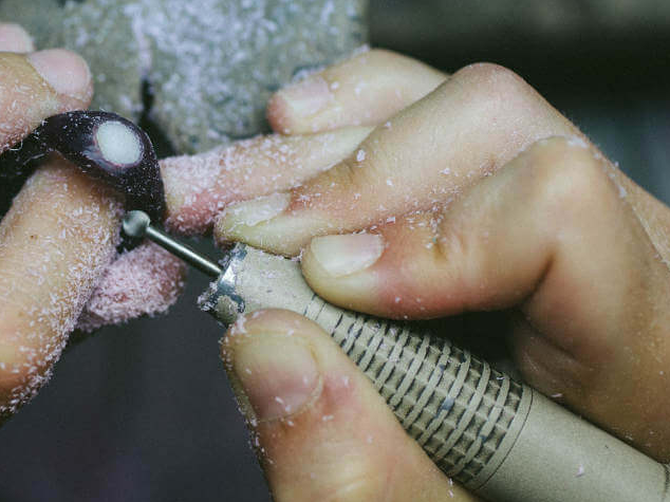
1. How long is the knurled metal grip at pixel <429, 388> (centimeters)? Format: JSON
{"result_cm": 3.5}
